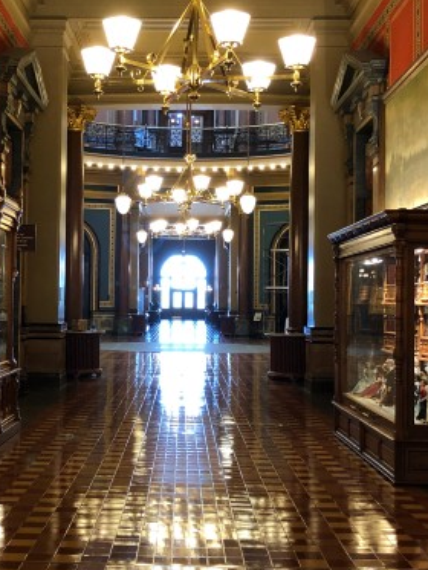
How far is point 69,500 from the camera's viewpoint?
5.64 metres

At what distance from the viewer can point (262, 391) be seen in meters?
12.4

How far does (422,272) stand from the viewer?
671 cm

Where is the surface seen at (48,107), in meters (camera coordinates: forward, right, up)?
(12.96, -2.59, 2.77)

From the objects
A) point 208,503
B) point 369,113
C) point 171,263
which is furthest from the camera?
point 171,263

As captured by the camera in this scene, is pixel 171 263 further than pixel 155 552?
Yes

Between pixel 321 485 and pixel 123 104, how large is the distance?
37.3 feet

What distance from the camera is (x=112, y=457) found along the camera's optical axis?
7161 millimetres

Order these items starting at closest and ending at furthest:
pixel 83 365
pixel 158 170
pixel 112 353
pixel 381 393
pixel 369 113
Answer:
pixel 381 393, pixel 369 113, pixel 83 365, pixel 112 353, pixel 158 170

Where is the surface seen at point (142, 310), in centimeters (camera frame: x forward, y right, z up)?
(3195, -272, -98)

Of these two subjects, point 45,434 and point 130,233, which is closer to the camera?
point 45,434

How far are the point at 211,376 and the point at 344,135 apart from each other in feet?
15.2

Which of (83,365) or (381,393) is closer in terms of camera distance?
(381,393)

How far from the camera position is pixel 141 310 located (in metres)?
31.5

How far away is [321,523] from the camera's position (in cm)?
527

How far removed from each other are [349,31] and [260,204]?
1699cm

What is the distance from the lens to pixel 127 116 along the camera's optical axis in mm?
30803

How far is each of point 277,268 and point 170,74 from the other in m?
22.7

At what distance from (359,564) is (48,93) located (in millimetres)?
10094

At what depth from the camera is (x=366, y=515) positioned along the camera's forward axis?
5.50 meters

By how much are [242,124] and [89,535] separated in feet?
89.4

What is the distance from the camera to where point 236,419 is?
955 cm

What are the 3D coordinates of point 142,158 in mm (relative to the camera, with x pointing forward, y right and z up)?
(29296, -2499, 4437)
